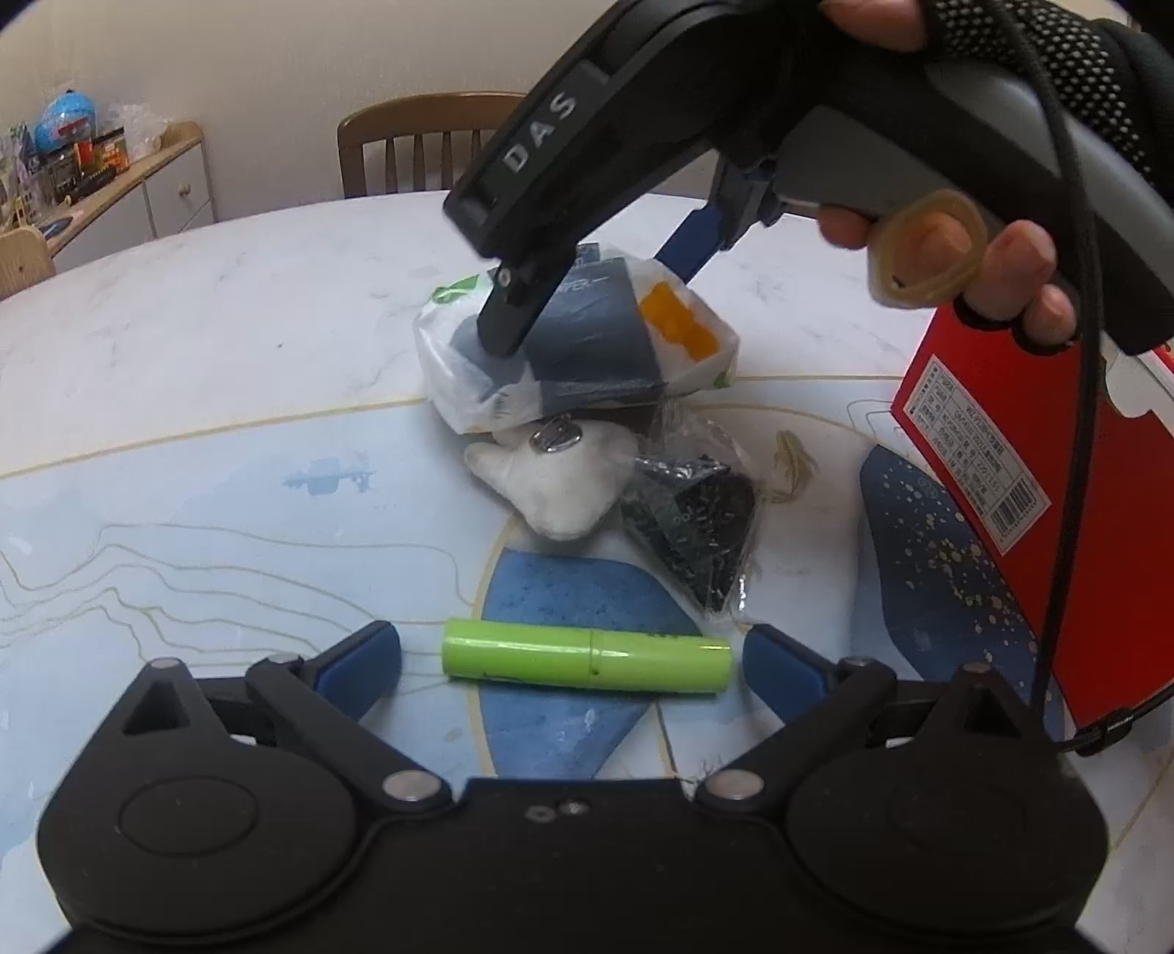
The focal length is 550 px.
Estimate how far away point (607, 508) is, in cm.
17.8
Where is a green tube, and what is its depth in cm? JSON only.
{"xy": [478, 650], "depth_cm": 14.3}
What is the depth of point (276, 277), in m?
0.302
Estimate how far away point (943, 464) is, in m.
0.228
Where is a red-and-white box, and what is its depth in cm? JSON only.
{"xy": [988, 412], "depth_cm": 19.5}
